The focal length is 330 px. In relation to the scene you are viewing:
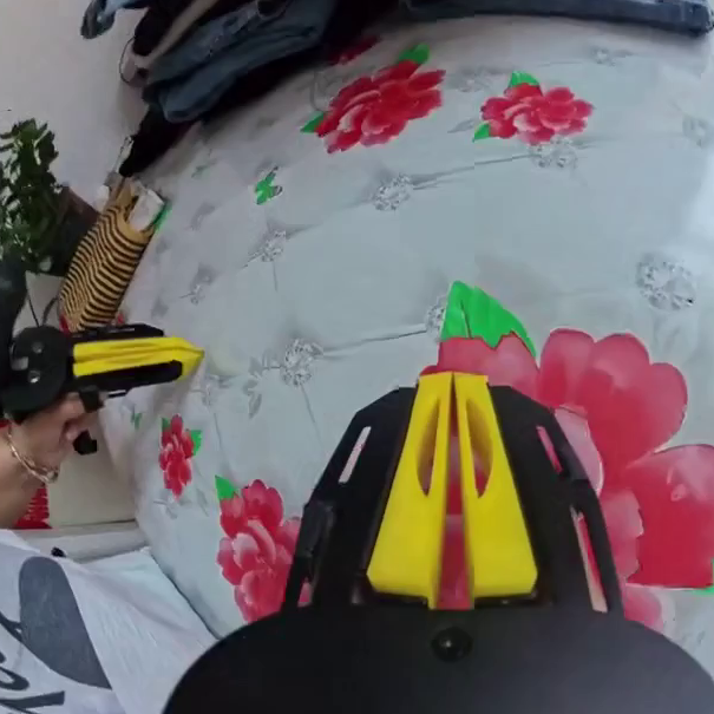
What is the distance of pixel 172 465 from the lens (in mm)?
280

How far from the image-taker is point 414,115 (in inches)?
8.52

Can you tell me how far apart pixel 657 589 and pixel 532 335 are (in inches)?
5.12

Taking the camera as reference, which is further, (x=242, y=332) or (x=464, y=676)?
(x=242, y=332)

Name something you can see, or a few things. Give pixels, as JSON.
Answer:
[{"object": "plant", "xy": [23, 188]}]

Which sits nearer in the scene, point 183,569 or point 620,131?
point 620,131

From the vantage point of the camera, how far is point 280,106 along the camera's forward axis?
0.343 metres

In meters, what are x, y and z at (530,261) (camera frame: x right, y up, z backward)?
(0.082, 0.049, -0.143)

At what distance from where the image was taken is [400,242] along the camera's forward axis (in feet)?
0.620

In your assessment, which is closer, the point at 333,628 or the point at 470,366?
the point at 333,628

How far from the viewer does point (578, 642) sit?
31mm

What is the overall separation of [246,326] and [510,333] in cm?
19.1

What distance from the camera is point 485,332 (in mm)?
148

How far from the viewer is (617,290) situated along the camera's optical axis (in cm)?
11.7

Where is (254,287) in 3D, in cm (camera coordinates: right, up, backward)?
(-8.1, 5.4, -25.7)

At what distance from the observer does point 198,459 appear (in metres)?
0.255

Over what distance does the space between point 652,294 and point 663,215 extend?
0.158 feet

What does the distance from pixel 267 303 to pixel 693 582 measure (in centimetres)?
29.7
